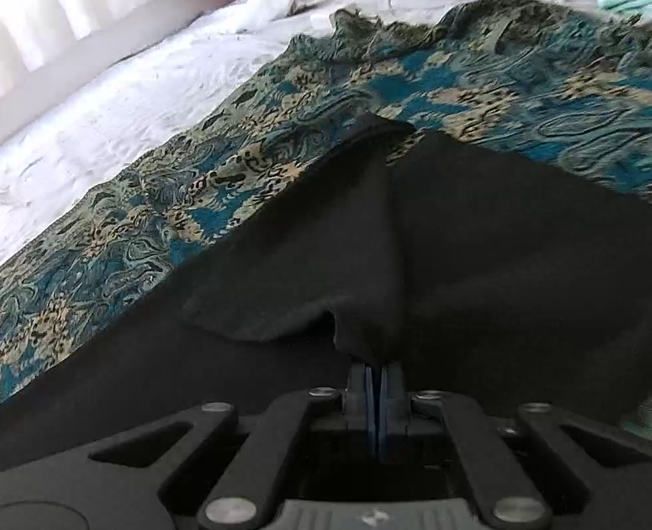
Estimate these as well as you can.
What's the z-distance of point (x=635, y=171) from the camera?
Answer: 220 mm
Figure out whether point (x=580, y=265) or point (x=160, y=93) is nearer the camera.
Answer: point (x=580, y=265)
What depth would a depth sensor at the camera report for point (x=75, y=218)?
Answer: 509 mm
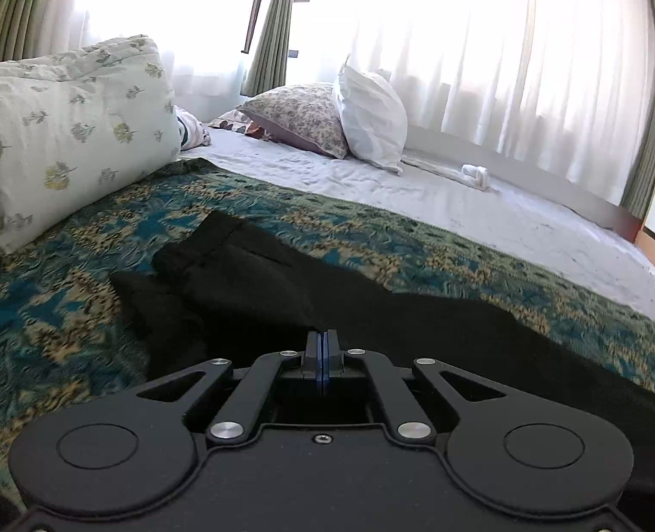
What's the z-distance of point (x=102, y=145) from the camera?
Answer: 394 mm
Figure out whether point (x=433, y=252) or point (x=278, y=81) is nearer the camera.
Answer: point (x=433, y=252)
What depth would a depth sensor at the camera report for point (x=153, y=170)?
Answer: 557 mm
